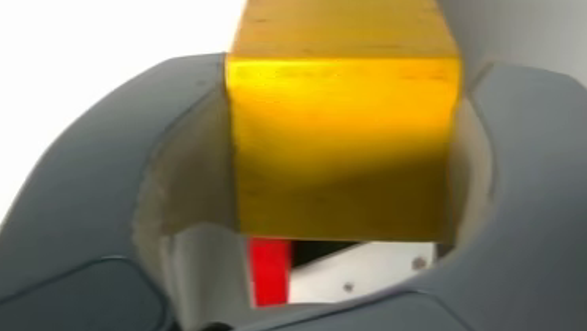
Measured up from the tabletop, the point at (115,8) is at zero centimetres.
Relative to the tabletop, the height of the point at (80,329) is twenty-one centimetres.
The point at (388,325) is twenty-two centimetres above the tabletop.
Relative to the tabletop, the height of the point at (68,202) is twenty centimetres.
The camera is twenty-six centimetres above the tabletop.
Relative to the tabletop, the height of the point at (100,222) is twenty centimetres.
